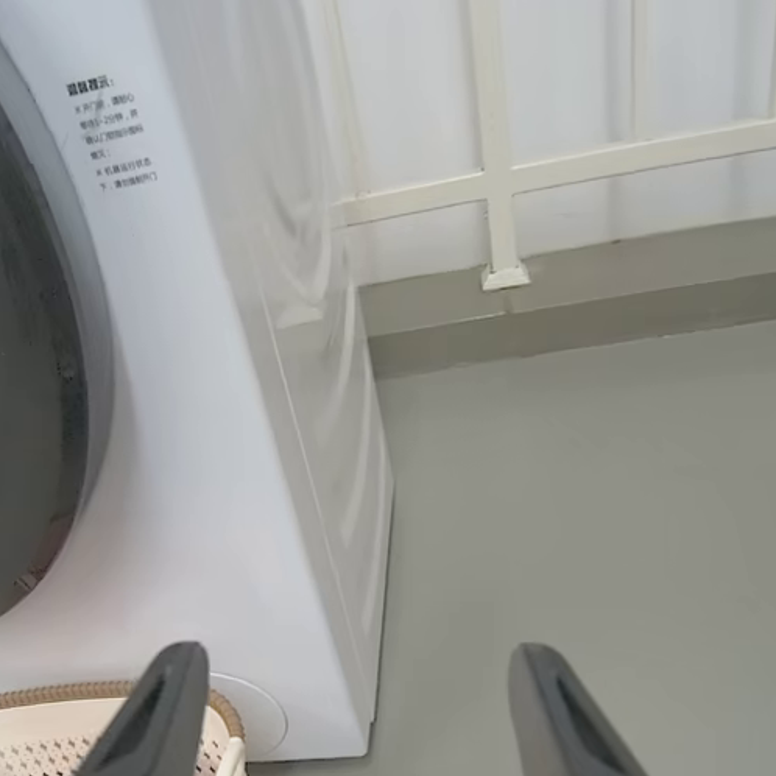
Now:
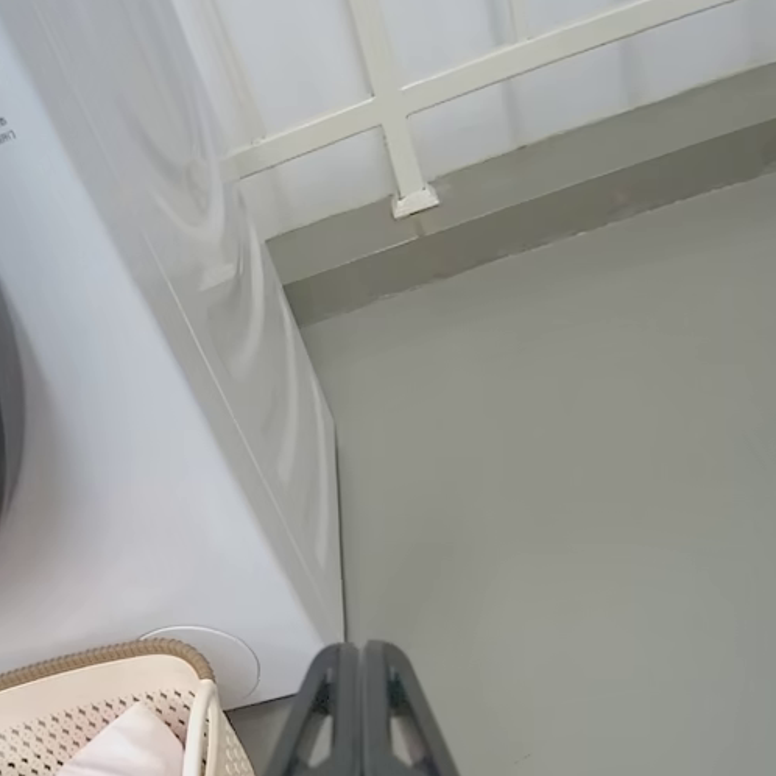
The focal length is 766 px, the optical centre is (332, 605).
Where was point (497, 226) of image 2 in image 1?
[584, 315]
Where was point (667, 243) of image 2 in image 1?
[752, 360]
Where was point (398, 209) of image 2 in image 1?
[488, 282]
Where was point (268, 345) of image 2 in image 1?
[350, 400]
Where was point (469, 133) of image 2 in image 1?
[568, 220]
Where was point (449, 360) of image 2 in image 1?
[517, 440]
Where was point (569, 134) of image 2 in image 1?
[666, 237]
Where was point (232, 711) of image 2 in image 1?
[251, 767]
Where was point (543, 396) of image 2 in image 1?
[608, 493]
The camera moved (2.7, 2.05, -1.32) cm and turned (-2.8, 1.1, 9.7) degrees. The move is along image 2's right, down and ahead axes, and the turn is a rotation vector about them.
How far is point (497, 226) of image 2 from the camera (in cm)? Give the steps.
In image 1: (584, 315)
Lens distortion: small
Corrected for the turn = (584, 315) rotated by (2.8, -1.1, -9.7) degrees = (517, 235)
Disparity in x = 517 − 497 = 20 px
Pixels from centre = 517 − 332 = 185 px
Depth = (focal length × move right − pixels from centre × move ahead) / disparity = (766 × 2.7 − 185 × (-1.32)) / 20 = (2068.2 − (-244.2)) / 20 = 2312.4 / 20 = 115.6 cm
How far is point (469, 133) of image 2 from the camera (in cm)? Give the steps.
In image 1: (568, 220)
Lens distortion: small
Corrected for the turn = (568, 220) rotated by (2.8, -1.1, -9.7) degrees = (486, 140)
Disparity in x = 486 − 469 = 17 px
Pixels from centre = 486 − 332 = 154 px
Depth = (focal length × move right − pixels from centre × move ahead) / disparity = (766 × 2.7 − 154 × (-1.32)) / 17 = (2068.2 − (-203.28)) / 17 = 2271.48 / 17 = 133.6 cm
